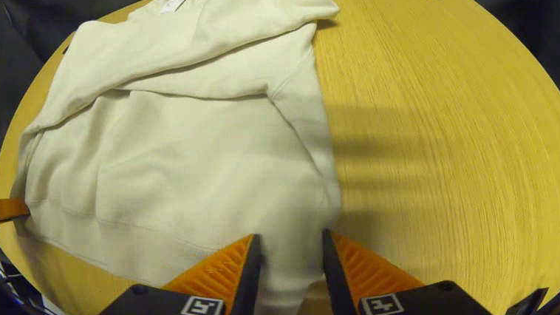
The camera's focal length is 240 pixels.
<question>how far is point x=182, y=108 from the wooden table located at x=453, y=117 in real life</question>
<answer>24.8 cm</answer>
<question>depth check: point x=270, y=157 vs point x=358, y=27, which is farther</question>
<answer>point x=358, y=27</answer>
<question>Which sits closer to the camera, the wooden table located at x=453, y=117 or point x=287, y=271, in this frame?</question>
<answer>point x=287, y=271</answer>
